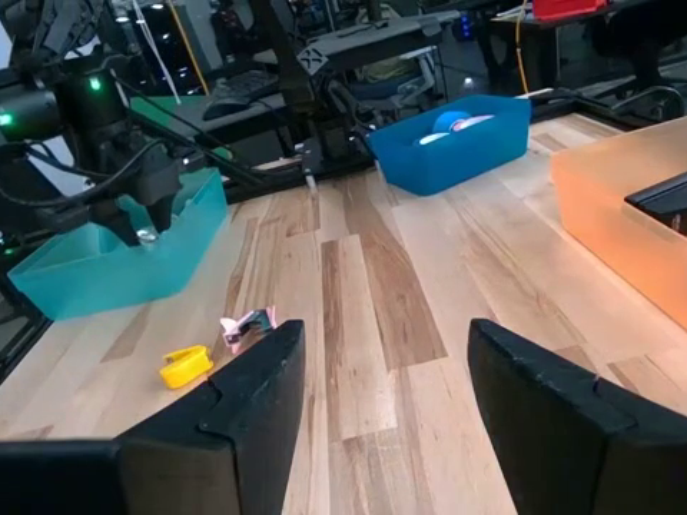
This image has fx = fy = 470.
Query: The spot at pixel 47,99 to the spot at pixel 624,152, how far?
1. 52.2 centimetres 2. 145.3 centimetres 3. 87.1 centimetres
Result: 1
Query: Is it the case that the spot at pixel 620,288 lies farther from the camera than the spot at pixel 546,155?
1. No 2. Yes
Result: 1
Query: camera to the spot at pixel 410,120 distance pls
1. 64.5 centimetres 2. 43.0 centimetres
Result: 1
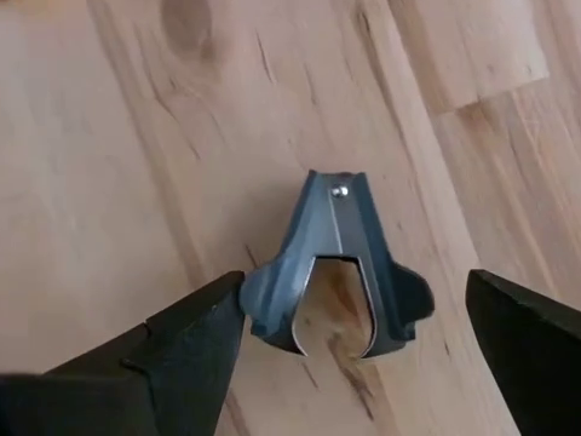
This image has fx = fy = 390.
Query: The spot at pixel 218,214 to the spot at pixel 539,135, how far?
1. 25.8 centimetres 2. 11.2 centimetres 3. 7.3 centimetres 4. 17.0 centimetres
Result: 2
Query: camera to the spot at pixel 218,214 distance pls
1. 26.9 centimetres 2. 53.7 centimetres 3. 13.4 centimetres
Result: 3
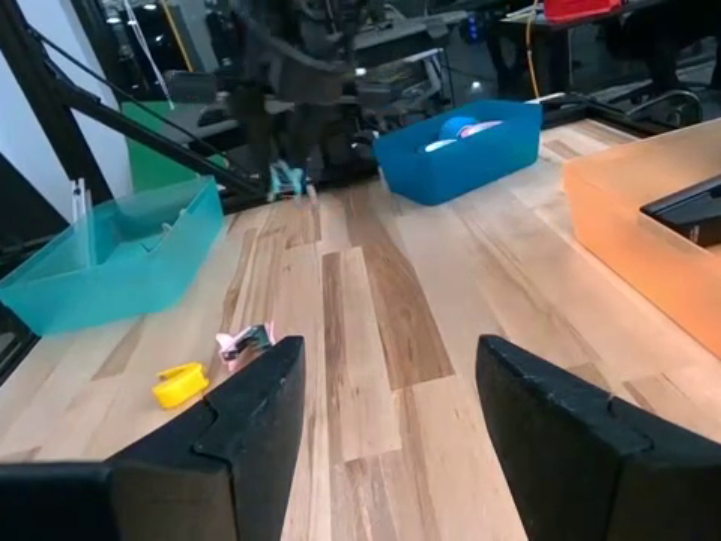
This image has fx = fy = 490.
Query: The spot at pixel 313,250 to the spot at pixel 343,453, how far?
1. 29.4 centimetres 2. 53.2 centimetres 3. 96.1 centimetres
Result: 1
Query: camera to the spot at pixel 2,193 distance pls
1. 283.1 centimetres 2. 193.5 centimetres 3. 605.8 centimetres 4. 414.1 centimetres
Result: 1
